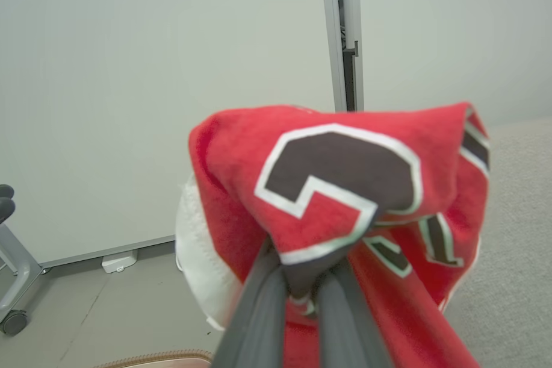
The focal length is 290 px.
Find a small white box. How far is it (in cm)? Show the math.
Location: (120, 261)
Opposite edges: (101, 266), (136, 258)
Size in pixels = √((136 − 101)² + (266 − 258)²) = 36 px
Physical size ≈ 10.0 cm
Depth = focal length × physical size / size in pixels = 290 × 10.0 / 36 = 80.6 cm
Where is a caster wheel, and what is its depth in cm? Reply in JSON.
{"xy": [12, 323], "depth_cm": 71.3}
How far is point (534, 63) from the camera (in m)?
0.717
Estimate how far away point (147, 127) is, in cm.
68.3
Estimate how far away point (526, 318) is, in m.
0.213
